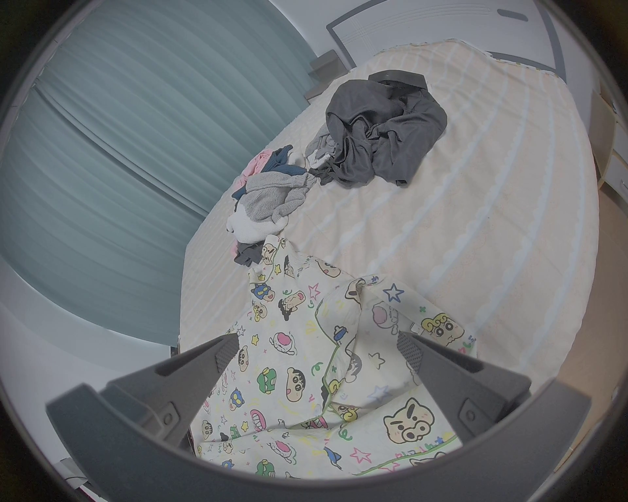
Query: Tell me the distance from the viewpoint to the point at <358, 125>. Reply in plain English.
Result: The camera is 0.300m from the point at <358, 125>.
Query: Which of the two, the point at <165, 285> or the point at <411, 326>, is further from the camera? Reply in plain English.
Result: The point at <165, 285> is further.
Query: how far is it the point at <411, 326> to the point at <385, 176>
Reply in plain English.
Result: Approximately 0.264m.
